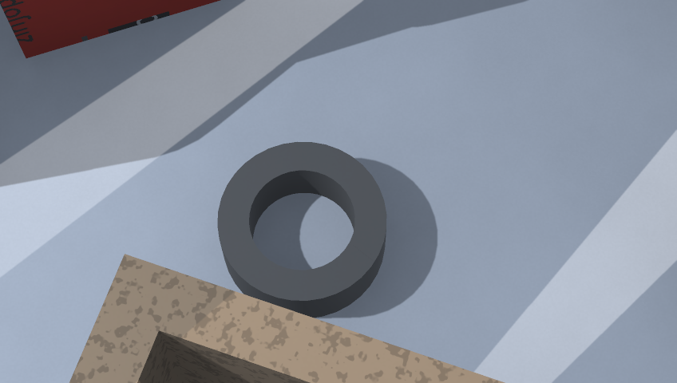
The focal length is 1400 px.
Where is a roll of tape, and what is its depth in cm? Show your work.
Location: (296, 177)
Opposite edges: (221, 197), (383, 253)
Size in pixels = sqrt((383 - 221)**2 + (253 - 197)**2) = 171 px
Real size ~ 5.2 cm
Depth = focal length * real size / size in pixels = 1400 * 5.2 / 171 = 42.6 cm
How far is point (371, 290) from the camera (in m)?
0.43
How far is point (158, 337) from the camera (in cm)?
30.6
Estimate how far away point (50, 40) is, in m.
0.46
